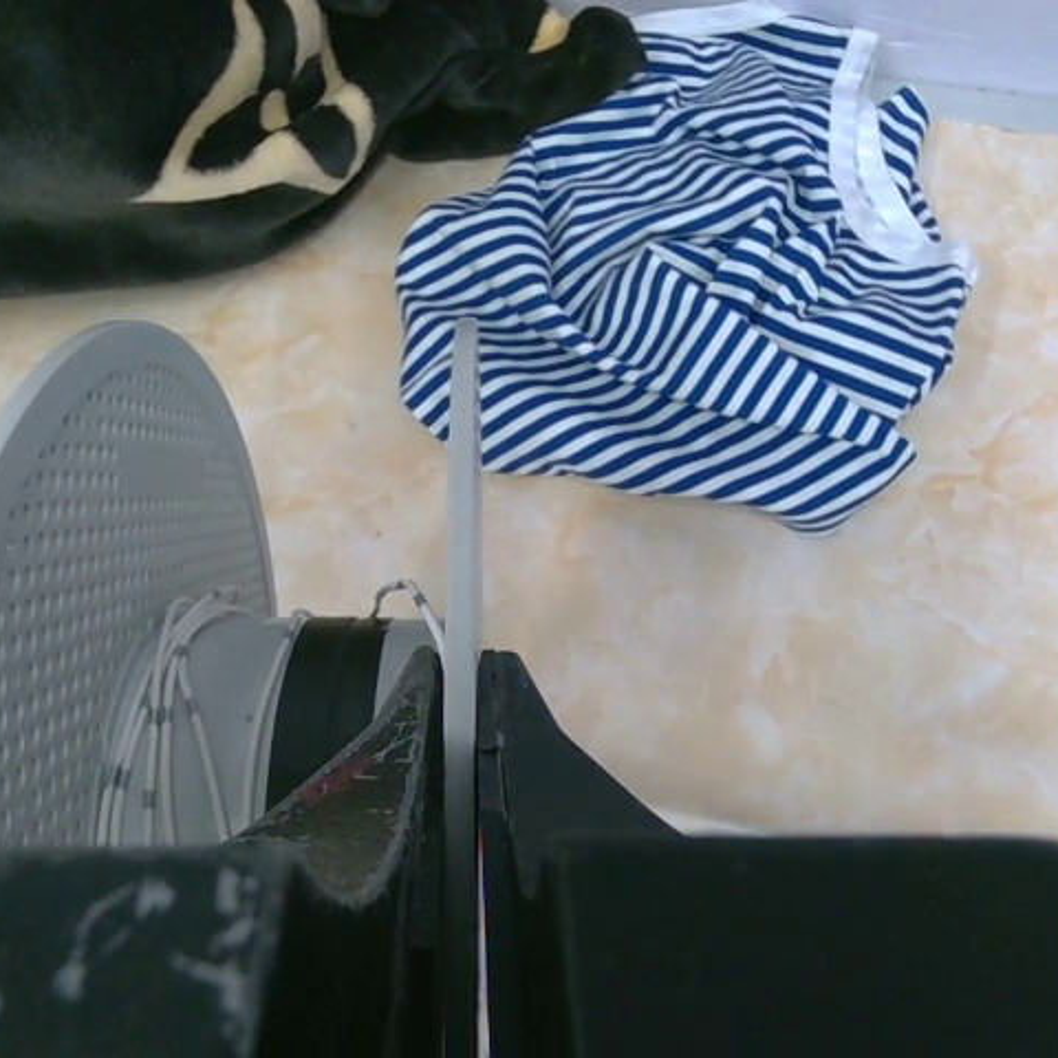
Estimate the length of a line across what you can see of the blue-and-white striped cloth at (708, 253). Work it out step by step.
Physical size: about 21.8 cm
Edge pixels: (443, 202), (965, 303)
Apparent size = sqrt((965 - 443)^2 + (303 - 202)^2) = 532 px
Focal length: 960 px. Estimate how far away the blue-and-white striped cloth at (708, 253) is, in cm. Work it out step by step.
Depth = focal length * physical size / apparent size = 960 * 21.8 / 532 = 39.3 cm
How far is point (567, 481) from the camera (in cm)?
41.2
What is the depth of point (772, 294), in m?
0.388
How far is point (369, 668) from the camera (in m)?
0.173
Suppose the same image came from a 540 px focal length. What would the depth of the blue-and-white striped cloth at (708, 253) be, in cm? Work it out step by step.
Depth = focal length * physical size / apparent size = 540 * 21.8 / 532 = 22.1 cm
